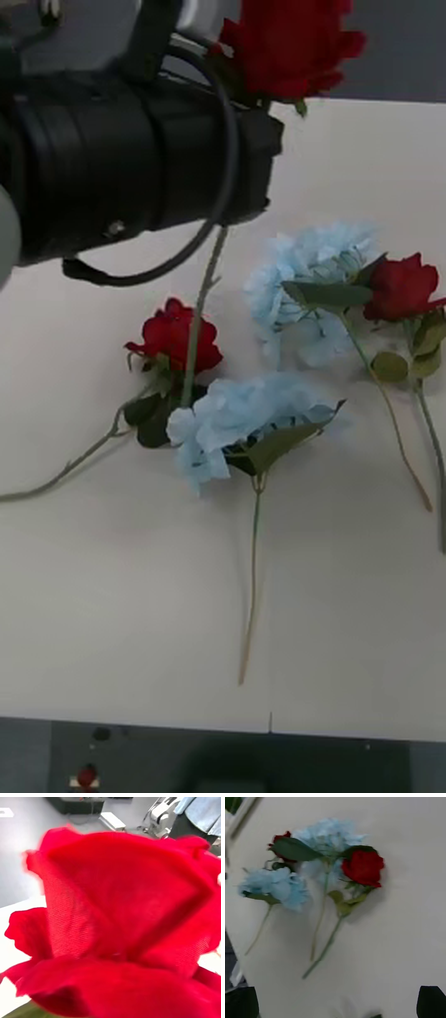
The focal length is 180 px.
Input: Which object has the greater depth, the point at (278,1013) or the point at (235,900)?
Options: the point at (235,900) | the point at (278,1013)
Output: the point at (235,900)
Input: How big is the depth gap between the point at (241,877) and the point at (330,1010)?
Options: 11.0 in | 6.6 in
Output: 11.0 in
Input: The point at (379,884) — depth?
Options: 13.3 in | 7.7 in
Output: 13.3 in
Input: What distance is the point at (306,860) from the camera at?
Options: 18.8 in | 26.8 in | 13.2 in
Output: 13.2 in
